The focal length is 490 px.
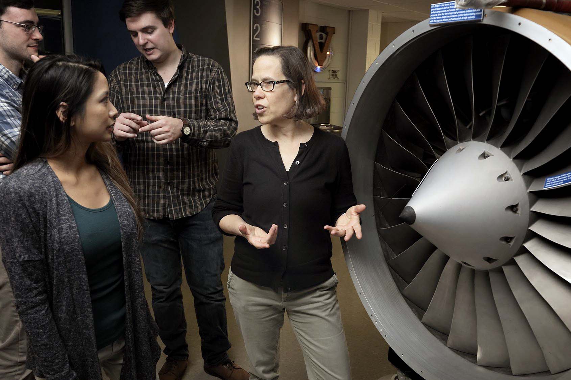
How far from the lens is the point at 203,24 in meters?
5.17

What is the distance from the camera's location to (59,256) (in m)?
1.22

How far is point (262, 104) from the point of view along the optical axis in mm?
1559

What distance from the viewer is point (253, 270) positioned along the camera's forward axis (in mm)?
1605

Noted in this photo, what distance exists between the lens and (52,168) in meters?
1.28

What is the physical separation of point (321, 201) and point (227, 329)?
4.79 feet

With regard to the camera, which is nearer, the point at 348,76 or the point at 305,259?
the point at 305,259

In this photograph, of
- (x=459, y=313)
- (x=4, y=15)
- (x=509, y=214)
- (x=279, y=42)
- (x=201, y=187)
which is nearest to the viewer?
(x=509, y=214)

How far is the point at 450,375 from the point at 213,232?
1.22m

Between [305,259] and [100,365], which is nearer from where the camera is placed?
[100,365]

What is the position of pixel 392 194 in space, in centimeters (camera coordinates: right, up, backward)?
(39, -2, -176)

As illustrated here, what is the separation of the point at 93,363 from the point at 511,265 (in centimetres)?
118

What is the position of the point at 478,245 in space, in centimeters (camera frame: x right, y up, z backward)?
(53, -16, -133)

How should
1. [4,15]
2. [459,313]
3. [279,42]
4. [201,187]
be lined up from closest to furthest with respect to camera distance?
[459,313] → [4,15] → [201,187] → [279,42]

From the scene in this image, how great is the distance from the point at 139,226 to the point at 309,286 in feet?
1.85

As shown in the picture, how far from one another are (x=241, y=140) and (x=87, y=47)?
10.7 ft

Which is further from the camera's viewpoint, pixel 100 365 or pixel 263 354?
pixel 263 354

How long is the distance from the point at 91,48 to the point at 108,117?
3385 mm

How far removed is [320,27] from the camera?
24.5ft

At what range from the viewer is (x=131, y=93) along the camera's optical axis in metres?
2.15

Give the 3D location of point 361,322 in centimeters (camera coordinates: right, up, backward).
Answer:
(46, -80, -294)

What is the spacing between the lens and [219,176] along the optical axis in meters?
5.11

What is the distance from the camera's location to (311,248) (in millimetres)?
1597
